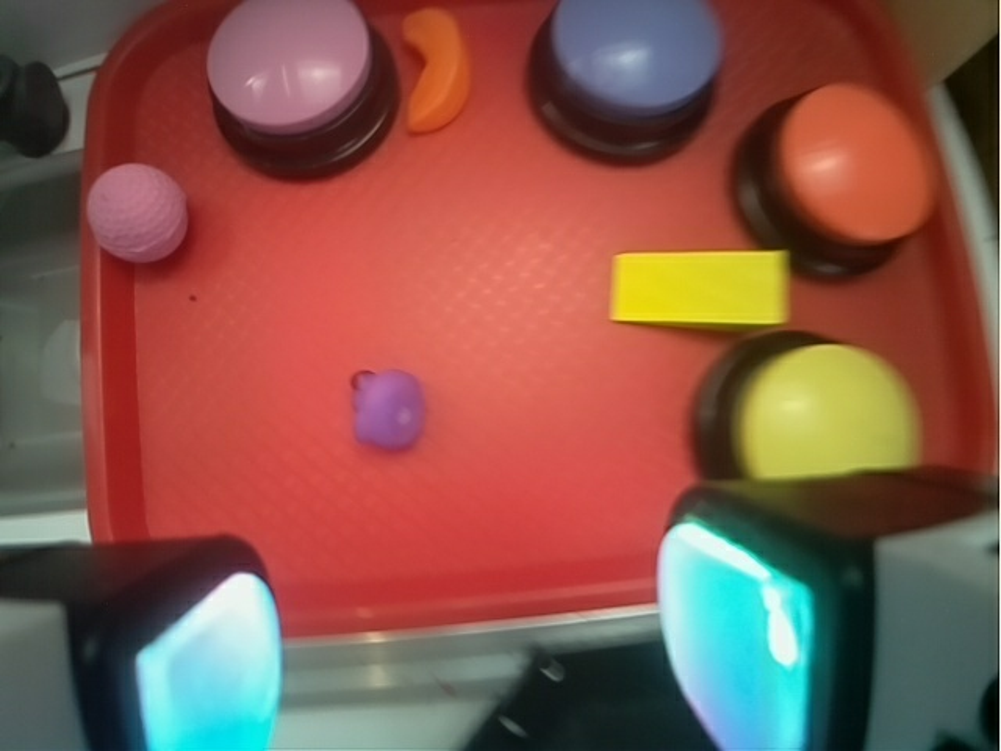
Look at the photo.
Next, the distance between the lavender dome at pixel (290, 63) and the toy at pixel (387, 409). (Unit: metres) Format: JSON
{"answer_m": 0.15}
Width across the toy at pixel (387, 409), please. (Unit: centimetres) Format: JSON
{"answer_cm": 3}
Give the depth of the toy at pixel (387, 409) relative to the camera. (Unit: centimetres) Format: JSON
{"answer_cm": 20}
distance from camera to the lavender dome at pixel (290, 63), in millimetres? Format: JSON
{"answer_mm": 205}
